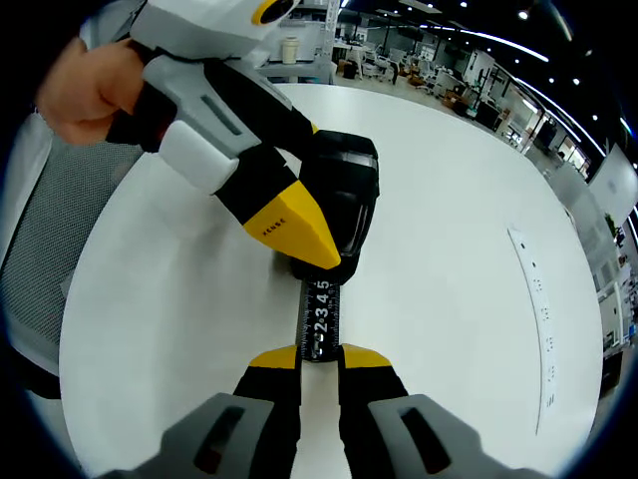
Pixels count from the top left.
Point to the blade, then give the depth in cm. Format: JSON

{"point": [319, 317], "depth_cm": 11.9}

